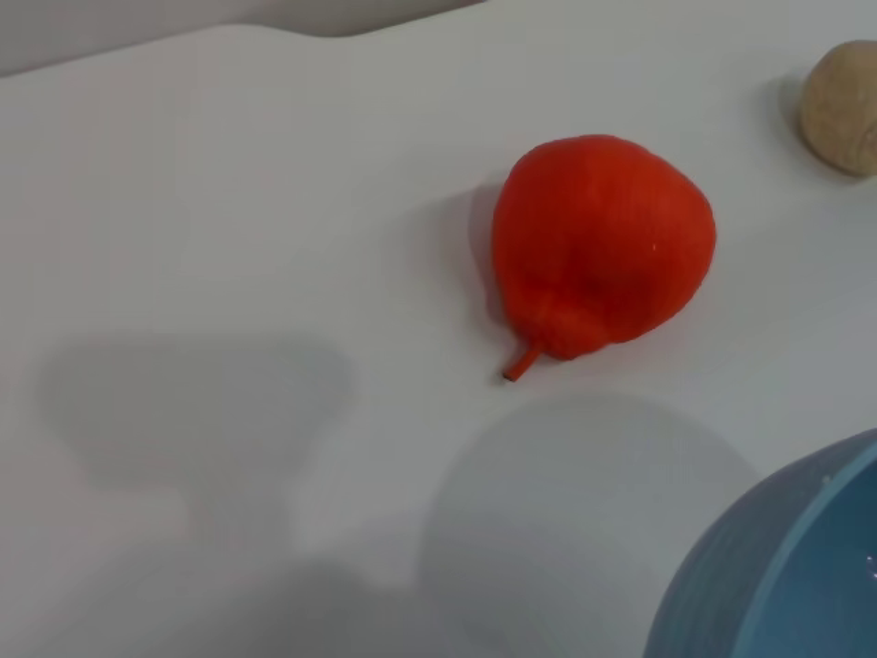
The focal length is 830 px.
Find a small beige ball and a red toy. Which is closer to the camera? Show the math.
Small beige ball: pixel (839, 102), depth ~ 37.9 cm
Red toy: pixel (604, 233), depth ~ 29.5 cm
Compare the depths: 29.5 < 37.9
Closer to the camera: red toy
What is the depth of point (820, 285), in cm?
37.1
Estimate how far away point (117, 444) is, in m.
0.286
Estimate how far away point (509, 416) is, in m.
0.317
